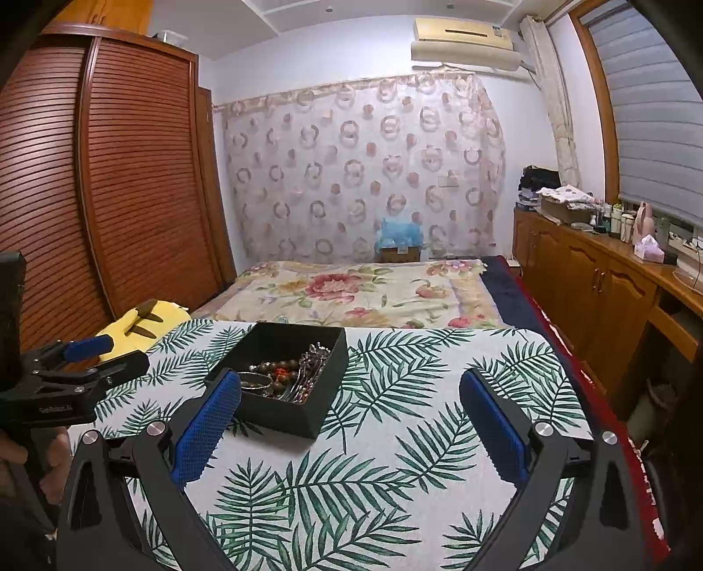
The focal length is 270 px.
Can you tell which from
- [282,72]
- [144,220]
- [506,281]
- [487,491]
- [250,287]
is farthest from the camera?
[282,72]

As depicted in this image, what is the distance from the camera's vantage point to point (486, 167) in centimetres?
174.2

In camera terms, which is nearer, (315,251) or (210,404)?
(210,404)

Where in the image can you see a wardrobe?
(109, 175)

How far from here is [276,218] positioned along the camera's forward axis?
2.19 meters

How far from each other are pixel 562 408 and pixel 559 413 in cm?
1.0

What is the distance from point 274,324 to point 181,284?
1.02 m

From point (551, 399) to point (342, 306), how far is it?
3.005ft

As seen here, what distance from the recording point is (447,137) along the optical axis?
1718 mm

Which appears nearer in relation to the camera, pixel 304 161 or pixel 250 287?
pixel 250 287

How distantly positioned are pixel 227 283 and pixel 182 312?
0.77m

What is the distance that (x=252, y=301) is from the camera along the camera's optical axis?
1178 mm

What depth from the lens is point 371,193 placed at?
6.639 feet

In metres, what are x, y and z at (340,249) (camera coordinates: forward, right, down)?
(2.238, -0.081, -0.394)

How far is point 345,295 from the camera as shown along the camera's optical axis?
1203mm

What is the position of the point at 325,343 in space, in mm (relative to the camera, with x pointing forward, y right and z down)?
(337, -30, 59)

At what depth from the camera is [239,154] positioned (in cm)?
197.6

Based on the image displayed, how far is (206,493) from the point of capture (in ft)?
0.59
